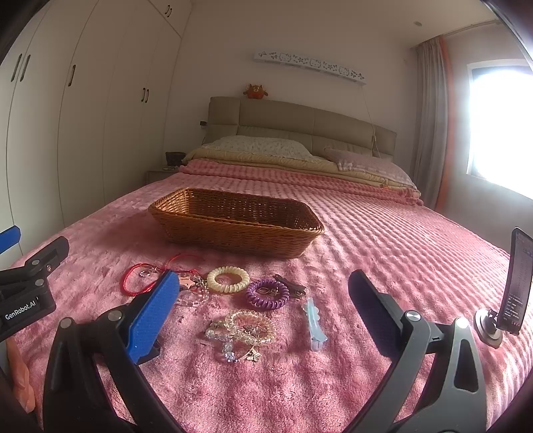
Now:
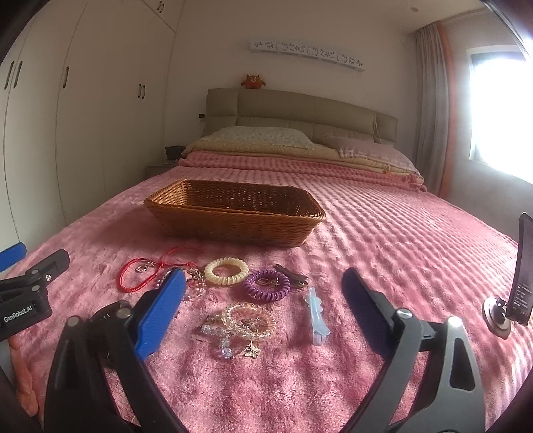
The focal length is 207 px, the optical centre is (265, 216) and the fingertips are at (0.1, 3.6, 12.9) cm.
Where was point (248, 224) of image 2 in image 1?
[249, 235]
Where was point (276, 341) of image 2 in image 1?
[276, 347]
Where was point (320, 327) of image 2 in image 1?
[318, 334]
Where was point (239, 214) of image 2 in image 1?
[242, 225]
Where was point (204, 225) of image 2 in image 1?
[206, 234]
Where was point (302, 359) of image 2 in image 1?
[300, 363]
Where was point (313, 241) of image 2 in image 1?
[311, 253]
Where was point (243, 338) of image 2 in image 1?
[245, 343]
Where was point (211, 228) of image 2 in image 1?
[212, 237]
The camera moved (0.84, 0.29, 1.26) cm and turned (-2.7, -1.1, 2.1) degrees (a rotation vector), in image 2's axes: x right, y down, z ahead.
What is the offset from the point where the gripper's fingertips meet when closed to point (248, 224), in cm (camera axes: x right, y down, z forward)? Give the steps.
In image 1: (249, 235)
Lens distortion: small
Without the rotation = (249, 235) rotated by (2.7, 1.1, -2.1) degrees = (254, 226)
Disparity in x = 254 - 248 = 6 px, too small to triangulate
Estimated depth ≈ 29.1 cm
Right of the camera ≈ -2.5 cm
Down from the camera ≈ 1.0 cm
Offset = (right, down, depth) - fingertips = (-2.5, 1.0, 29.1) - (0.1, 3.6, 12.9) = (-2.6, -2.6, 16.2) cm
Between the fingers? no
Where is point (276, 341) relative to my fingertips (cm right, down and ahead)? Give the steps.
In image 1: (276, 347)
Lens distortion: too large to triangulate
Estimated depth ≈ 16.4 cm
Right of the camera ≈ 0.9 cm
Down from the camera ≈ 11.5 cm
Offset = (right, down, depth) - fingertips = (0.9, 11.5, 16.4) - (0.1, 3.6, 12.9) = (0.8, 7.9, 3.5) cm
Between the fingers? no
